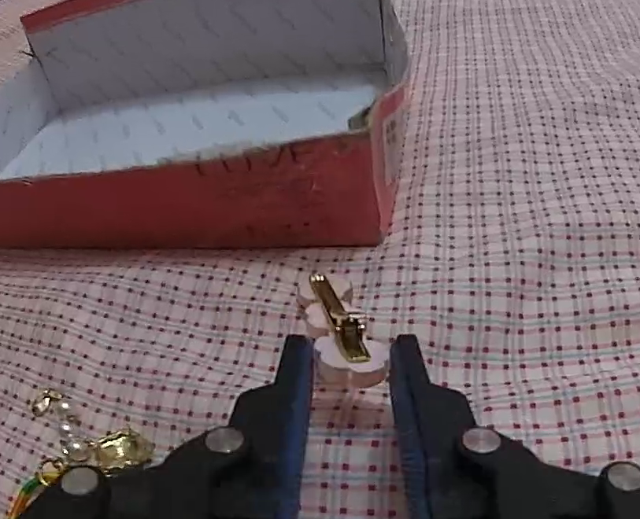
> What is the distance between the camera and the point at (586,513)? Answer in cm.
around 6.1cm
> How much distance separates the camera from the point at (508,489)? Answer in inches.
around 2.6in
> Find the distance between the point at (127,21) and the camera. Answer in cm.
around 28.7cm
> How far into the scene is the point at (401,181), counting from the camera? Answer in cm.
around 20.6cm
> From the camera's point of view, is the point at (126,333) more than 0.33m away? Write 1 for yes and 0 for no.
0
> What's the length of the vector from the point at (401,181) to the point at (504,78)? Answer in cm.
around 10.7cm
